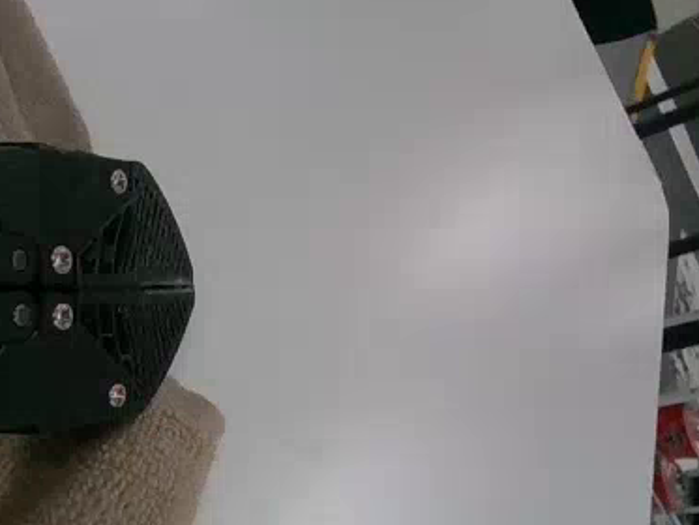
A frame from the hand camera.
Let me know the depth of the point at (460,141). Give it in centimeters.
Somewhere near 42.5cm.
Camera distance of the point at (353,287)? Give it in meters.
The camera is 0.309m from the point at (353,287).
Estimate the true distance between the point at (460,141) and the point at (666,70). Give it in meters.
Approximately 5.748m.
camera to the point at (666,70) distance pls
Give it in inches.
That's 215.2in.
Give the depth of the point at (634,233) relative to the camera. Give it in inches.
Looks like 24.9in.
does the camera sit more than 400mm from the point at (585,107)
yep
